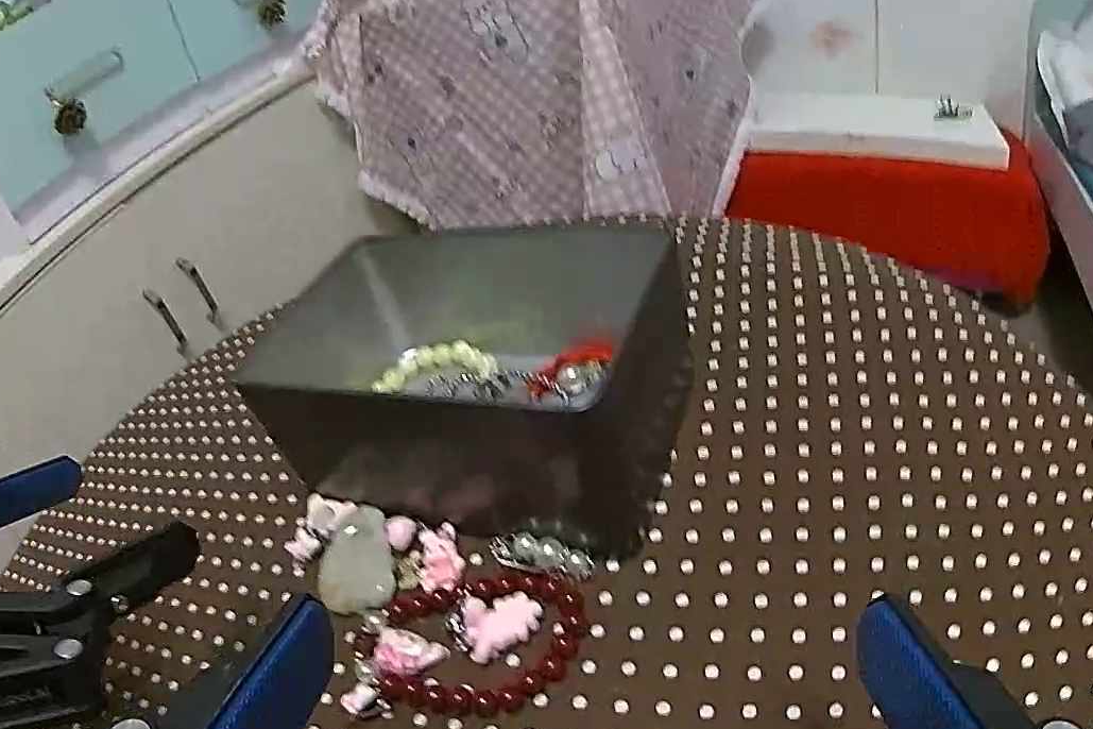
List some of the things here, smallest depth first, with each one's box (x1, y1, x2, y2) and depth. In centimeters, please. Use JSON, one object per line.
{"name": "dark gray plastic box", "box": [235, 223, 694, 555], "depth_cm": 18.0}
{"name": "dark red bead bracelet", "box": [355, 570, 587, 717], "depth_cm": 19.9}
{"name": "red string bracelet", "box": [526, 340, 615, 400], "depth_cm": 27.0}
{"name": "light green bead bracelet", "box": [372, 339, 500, 393], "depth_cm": 29.7}
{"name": "red storage box", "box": [727, 132, 1049, 308], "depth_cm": 113.1}

